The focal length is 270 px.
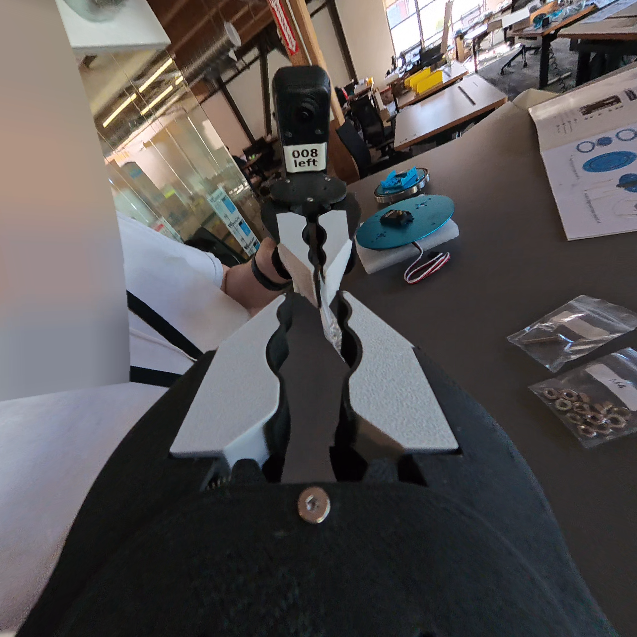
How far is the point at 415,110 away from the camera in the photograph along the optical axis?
269.0 cm

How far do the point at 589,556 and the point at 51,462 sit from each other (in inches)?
12.59

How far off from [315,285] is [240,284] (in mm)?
259

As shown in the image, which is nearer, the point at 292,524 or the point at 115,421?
the point at 292,524

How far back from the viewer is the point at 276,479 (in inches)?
8.15

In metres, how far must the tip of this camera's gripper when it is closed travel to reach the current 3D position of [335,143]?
3.605

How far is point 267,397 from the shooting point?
3.01 inches

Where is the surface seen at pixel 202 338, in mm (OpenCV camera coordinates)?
(-140, 24, 322)

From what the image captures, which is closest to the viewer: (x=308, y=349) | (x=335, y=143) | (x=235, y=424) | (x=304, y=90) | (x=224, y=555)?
(x=224, y=555)

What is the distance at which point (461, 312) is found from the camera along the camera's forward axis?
0.239 metres

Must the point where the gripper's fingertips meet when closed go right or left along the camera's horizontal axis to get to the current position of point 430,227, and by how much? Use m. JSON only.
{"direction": "right", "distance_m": 0.126}

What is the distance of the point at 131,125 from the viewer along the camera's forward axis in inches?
108.46

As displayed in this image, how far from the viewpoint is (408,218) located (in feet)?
1.075

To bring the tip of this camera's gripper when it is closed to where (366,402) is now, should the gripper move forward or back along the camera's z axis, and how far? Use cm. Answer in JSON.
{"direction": "back", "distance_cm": 7.8}

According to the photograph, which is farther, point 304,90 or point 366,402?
point 304,90

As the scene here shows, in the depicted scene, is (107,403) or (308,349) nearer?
(107,403)

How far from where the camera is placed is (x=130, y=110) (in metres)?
2.771

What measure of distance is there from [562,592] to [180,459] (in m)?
0.074

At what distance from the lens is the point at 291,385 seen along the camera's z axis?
27.2 centimetres

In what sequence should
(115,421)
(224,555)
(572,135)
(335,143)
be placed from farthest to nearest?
(335,143) > (572,135) > (115,421) > (224,555)

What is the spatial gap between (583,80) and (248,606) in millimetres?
4413

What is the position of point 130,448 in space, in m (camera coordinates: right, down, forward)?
(-0.045, 0.031, 0.064)

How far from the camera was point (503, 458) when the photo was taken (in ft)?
0.202

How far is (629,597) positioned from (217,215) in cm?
371.8

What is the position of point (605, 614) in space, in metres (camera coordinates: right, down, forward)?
(0.114, 0.118, 0.106)

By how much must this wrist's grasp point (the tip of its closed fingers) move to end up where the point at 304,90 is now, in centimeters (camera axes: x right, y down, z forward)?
(-0.9, -15.5, 4.4)

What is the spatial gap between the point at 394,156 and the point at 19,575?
3.211 m
